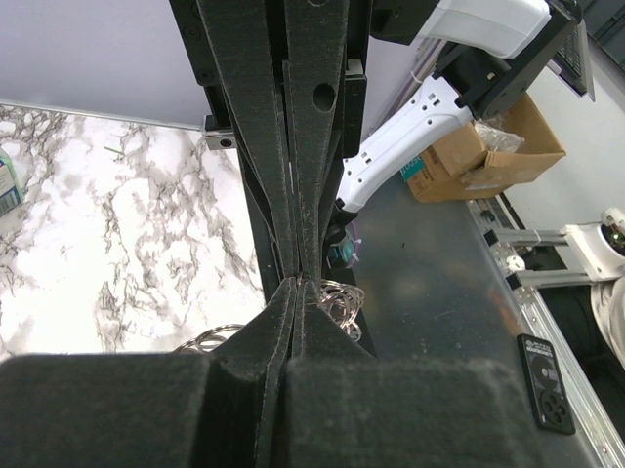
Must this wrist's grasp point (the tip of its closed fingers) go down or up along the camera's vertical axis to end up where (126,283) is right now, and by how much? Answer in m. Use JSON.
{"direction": "down", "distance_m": 0.039}

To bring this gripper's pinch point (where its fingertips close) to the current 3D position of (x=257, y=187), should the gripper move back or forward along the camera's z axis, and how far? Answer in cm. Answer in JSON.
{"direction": "forward", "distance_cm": 3.8}

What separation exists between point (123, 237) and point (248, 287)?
0.611ft

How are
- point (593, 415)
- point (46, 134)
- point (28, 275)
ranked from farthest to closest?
point (593, 415) > point (46, 134) > point (28, 275)

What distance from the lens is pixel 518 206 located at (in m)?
2.425

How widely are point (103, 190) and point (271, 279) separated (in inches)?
10.96

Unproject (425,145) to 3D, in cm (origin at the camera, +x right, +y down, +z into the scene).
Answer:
(13.8, -11.7, 47.8)

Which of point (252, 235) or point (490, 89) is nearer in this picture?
point (490, 89)

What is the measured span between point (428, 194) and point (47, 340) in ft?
2.301

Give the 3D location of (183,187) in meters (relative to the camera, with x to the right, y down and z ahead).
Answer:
(-0.211, -0.082, 0.610)

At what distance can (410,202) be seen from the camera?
2.704 ft

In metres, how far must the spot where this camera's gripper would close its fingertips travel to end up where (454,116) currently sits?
0.371

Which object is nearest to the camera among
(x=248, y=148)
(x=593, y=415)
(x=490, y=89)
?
(x=248, y=148)

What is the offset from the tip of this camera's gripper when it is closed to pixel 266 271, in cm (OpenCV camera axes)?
(-6.9, 3.2, 44.4)

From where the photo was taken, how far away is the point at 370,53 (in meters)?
0.707

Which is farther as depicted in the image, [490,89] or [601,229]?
[601,229]

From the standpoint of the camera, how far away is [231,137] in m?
0.193

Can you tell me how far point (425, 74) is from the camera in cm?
73.9

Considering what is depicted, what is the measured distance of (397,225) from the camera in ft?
2.514

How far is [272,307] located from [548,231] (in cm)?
103.3

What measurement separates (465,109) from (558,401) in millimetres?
560

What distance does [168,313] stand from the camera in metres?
0.495

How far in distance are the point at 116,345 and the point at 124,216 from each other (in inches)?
7.36

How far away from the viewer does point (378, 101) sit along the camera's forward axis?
810 mm

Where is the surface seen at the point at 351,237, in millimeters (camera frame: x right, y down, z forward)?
(64, -2, 685)

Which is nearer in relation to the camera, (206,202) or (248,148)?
(248,148)

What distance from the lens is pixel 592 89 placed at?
0.616 m
